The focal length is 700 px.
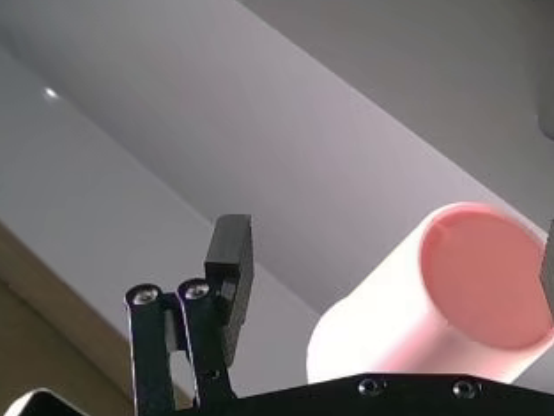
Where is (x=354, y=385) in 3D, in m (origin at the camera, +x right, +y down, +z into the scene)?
(0.013, 0.030, 0.119)

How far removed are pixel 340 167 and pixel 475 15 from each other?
0.898ft

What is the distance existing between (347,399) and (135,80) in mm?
1063

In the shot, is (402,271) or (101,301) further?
(101,301)

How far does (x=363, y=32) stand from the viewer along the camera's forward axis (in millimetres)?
839

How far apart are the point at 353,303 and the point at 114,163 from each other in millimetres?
1119

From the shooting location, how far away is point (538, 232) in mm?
717

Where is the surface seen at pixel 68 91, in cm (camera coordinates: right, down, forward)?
(-38.4, -21.9, 132.8)

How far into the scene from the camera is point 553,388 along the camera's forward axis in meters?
0.902

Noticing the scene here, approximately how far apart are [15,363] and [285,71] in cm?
71.8

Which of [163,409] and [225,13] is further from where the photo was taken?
[225,13]

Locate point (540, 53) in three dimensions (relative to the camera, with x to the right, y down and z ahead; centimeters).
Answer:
(34.8, -20.2, 87.7)

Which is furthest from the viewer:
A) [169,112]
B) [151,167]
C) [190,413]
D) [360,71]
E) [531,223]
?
[151,167]

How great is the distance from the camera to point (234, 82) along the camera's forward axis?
0.945 metres

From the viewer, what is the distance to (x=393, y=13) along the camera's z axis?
86.6cm

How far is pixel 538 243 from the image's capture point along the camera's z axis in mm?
220

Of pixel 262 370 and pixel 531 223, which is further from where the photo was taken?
pixel 262 370

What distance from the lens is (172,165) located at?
1227 mm

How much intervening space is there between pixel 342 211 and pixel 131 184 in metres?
0.484

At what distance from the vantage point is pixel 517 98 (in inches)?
32.41

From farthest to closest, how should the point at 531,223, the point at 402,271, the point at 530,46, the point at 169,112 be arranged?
the point at 169,112, the point at 530,46, the point at 531,223, the point at 402,271

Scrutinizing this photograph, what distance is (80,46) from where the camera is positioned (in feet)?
3.882

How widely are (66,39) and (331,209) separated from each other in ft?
1.844
